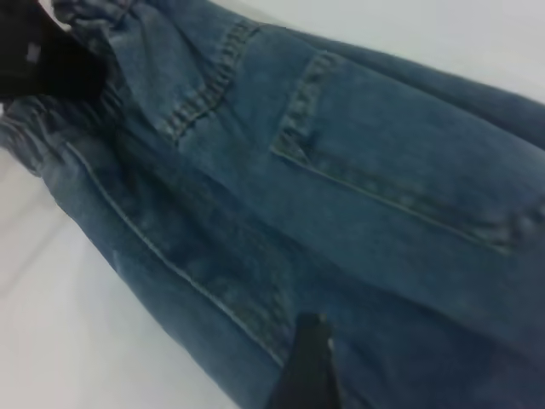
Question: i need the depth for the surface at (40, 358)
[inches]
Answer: 11.7 in

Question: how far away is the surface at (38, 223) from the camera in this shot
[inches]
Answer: 12.6 in

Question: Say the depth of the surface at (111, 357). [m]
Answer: 0.287 m

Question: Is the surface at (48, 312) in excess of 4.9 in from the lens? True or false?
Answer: true

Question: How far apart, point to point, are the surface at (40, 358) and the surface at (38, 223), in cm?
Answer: 8.1 cm

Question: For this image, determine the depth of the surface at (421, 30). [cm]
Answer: 30.3 cm

